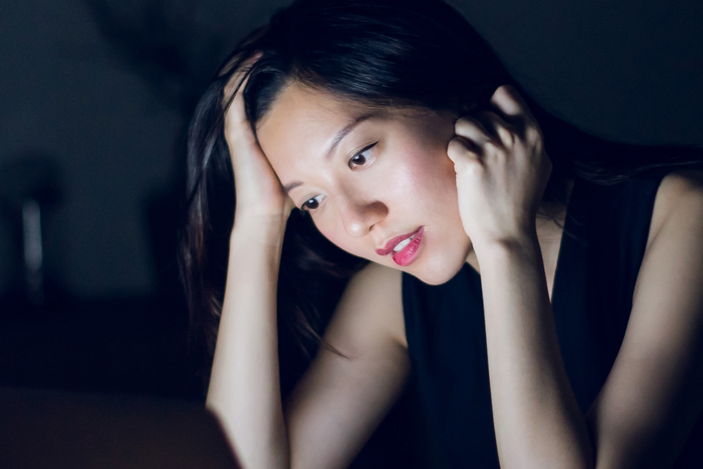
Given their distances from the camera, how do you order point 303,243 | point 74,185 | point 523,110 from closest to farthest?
point 523,110, point 303,243, point 74,185

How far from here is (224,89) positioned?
1786 millimetres

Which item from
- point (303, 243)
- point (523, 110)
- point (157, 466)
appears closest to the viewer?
point (157, 466)

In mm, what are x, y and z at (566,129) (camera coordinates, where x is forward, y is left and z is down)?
(1742, -258, -126)

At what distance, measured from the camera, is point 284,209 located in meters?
1.74

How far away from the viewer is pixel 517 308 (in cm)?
140

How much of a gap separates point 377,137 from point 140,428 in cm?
62

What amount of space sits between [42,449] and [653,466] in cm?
59

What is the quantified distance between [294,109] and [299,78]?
0.12 ft

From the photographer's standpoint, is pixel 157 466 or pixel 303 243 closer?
pixel 157 466

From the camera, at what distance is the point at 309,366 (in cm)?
176

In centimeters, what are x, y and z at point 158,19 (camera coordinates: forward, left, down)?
(303, 40, -44)

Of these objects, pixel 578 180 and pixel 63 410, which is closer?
pixel 63 410

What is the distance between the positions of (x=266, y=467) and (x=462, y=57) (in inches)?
19.8

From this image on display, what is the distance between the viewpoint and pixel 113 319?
2.80 metres

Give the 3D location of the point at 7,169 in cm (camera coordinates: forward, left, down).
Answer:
(304, 70, -13)

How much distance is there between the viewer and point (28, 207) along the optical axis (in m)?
2.94

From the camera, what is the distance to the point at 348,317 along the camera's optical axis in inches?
70.8

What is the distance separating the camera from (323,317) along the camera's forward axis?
6.12 ft

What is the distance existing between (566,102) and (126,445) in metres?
2.20

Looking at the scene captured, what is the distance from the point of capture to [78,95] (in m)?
3.08

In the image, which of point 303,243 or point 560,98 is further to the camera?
point 560,98

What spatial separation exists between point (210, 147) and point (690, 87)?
167cm
